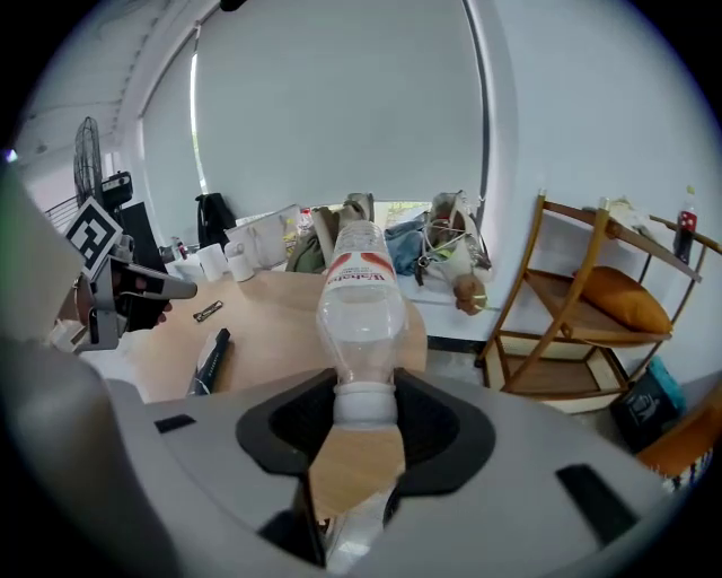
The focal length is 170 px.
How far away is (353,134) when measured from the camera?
546mm

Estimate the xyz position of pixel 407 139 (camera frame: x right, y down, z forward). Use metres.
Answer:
(0.163, -0.561, 0.508)

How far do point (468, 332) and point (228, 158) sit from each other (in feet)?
5.234

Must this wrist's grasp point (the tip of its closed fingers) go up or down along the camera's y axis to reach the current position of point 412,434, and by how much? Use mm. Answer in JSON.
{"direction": "down", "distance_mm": 28}

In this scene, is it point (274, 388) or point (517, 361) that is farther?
point (517, 361)

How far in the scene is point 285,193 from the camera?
0.761m

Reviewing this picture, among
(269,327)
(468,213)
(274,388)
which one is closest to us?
(274,388)

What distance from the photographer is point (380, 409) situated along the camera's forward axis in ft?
0.280

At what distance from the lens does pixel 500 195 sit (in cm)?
43.0

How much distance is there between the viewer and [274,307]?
0.375 metres

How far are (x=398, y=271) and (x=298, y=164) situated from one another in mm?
679

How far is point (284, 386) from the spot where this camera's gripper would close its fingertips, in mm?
45

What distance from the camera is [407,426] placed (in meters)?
0.081

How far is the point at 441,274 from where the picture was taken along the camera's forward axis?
45.4 cm

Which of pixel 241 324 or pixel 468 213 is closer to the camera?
pixel 241 324

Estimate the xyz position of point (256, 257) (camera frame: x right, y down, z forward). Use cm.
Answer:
(-48.8, -14.2, 69.5)

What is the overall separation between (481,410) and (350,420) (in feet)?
0.223

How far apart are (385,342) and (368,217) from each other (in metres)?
0.631

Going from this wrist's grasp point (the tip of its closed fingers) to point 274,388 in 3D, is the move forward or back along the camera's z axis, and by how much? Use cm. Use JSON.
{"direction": "back", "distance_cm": 3.2}

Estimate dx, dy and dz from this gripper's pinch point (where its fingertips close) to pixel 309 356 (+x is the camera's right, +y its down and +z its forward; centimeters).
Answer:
(-7.9, 5.3, 14.8)

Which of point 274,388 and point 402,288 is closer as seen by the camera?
point 274,388

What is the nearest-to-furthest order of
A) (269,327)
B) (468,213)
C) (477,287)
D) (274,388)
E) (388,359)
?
1. (274,388)
2. (388,359)
3. (269,327)
4. (477,287)
5. (468,213)

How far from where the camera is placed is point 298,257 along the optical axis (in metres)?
0.632

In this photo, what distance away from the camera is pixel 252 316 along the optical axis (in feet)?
1.150

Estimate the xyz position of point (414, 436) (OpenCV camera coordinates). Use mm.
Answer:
(28, 81, 75)

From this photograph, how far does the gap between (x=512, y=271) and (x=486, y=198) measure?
0.309 metres

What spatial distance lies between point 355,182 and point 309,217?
0.962ft
